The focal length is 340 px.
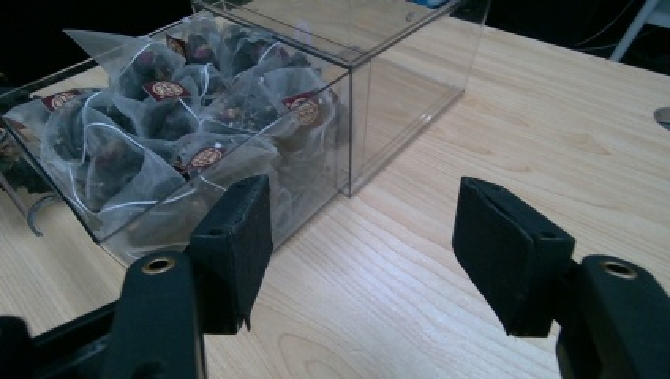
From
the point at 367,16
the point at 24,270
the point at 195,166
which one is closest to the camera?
the point at 195,166

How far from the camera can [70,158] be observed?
0.18m

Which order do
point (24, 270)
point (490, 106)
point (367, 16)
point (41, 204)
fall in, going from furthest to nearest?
point (367, 16)
point (490, 106)
point (41, 204)
point (24, 270)

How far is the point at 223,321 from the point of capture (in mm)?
74

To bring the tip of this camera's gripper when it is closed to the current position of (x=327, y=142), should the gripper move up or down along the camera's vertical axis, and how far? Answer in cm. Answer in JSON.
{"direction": "up", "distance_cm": 3.5}

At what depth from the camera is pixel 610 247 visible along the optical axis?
0.23 metres

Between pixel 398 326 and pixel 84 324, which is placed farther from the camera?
pixel 398 326

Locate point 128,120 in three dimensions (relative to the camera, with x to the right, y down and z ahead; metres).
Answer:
(-0.113, -0.038, 0.188)

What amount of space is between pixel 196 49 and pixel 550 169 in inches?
11.17

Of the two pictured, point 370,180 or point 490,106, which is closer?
point 370,180

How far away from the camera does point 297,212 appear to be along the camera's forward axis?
0.757 ft

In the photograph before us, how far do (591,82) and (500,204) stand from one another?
1.265ft

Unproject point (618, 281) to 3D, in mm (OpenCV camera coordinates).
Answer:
(51, 17, 61)

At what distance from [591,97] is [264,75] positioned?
0.34 m

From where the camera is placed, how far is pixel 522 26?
1.56 metres

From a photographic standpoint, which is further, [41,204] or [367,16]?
[367,16]

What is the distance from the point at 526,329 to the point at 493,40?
0.45 m

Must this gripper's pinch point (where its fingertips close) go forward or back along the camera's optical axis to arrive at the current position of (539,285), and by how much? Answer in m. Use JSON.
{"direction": "back", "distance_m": 0.041}

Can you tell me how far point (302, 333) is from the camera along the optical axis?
0.650 feet

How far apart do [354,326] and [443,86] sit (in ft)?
0.70

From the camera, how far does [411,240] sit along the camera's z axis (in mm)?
238

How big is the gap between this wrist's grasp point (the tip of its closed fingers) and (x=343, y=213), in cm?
14.3

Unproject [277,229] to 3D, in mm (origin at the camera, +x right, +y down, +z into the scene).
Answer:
(-37, 26, 220)

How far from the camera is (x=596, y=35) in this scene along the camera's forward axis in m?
1.53

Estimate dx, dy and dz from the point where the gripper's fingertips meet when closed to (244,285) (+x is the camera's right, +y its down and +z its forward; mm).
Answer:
(-29, 15, -36)

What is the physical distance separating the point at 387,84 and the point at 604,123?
23.8 cm

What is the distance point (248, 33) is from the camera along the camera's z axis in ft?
0.70
